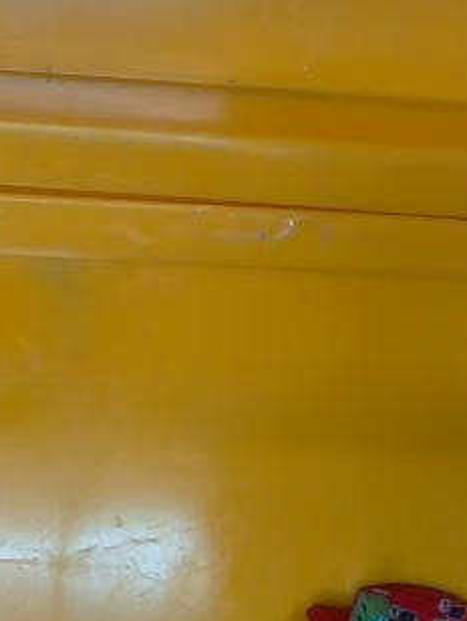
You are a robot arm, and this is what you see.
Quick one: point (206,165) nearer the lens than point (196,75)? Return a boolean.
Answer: True
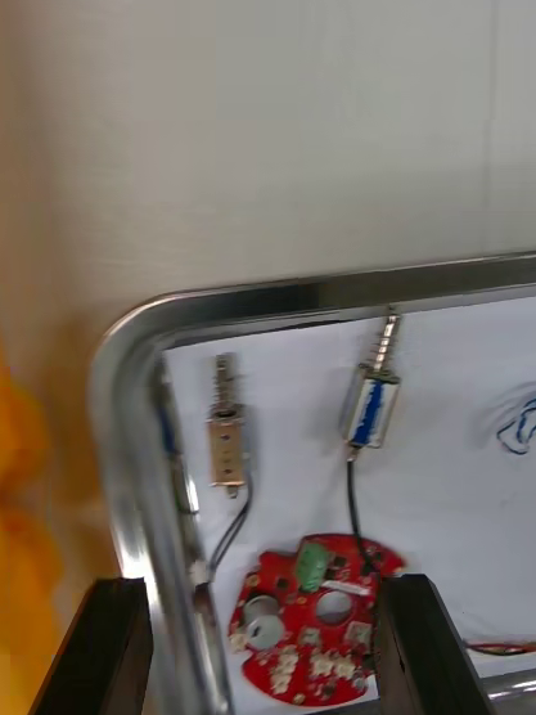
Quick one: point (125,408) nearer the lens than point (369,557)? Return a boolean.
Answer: True
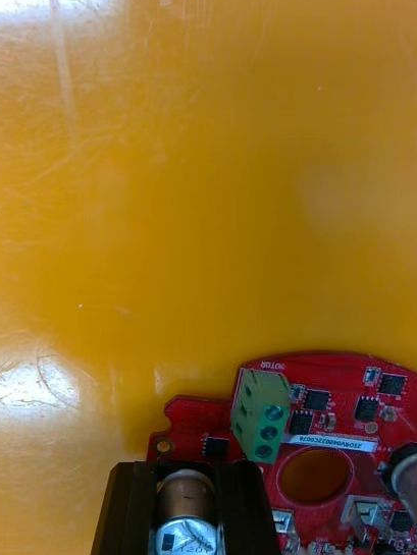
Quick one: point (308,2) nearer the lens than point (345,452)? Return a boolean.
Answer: True
